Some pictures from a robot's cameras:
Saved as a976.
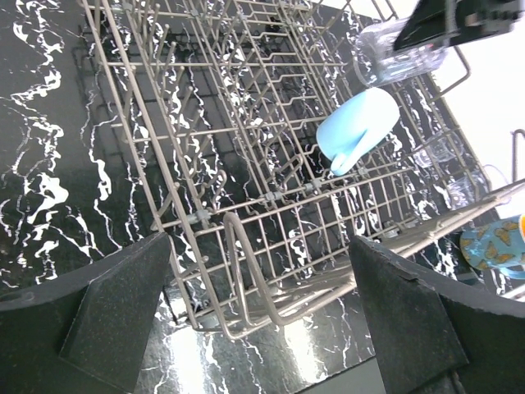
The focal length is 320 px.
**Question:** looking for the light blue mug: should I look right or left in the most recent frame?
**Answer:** right

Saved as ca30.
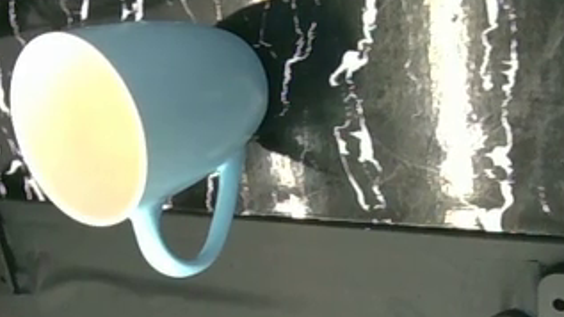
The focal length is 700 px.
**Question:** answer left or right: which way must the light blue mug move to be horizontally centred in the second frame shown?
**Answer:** right

